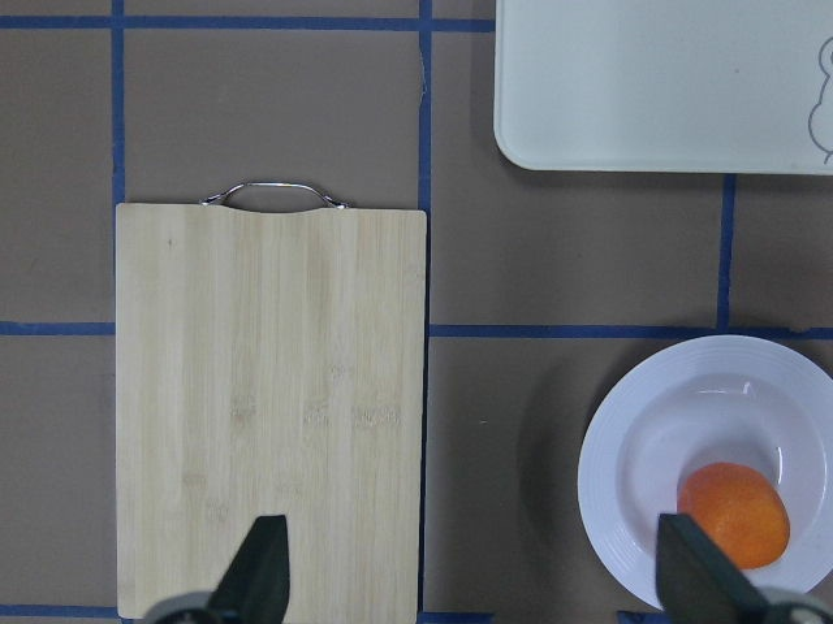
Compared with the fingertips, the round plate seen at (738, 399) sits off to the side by 9.4 inches right.
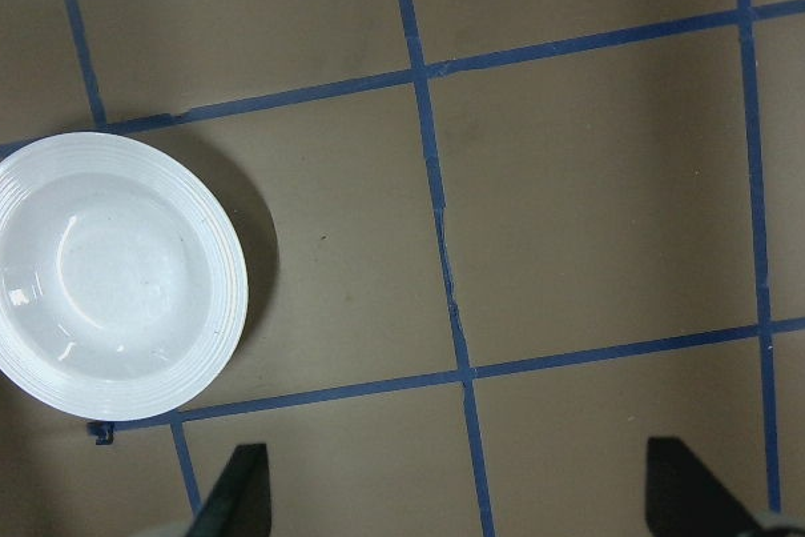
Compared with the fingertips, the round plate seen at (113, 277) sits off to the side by 9.6 inches left.
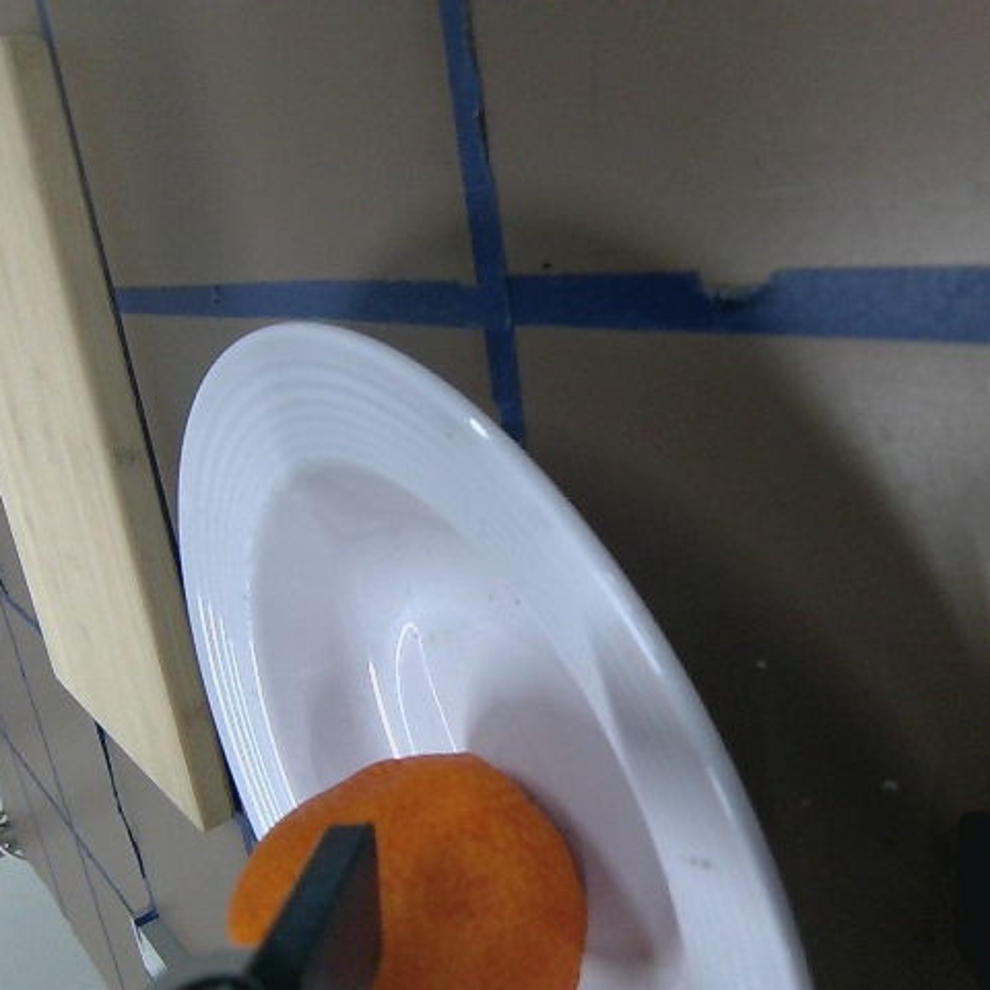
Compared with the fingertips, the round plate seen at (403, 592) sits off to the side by 2.3 inches left.
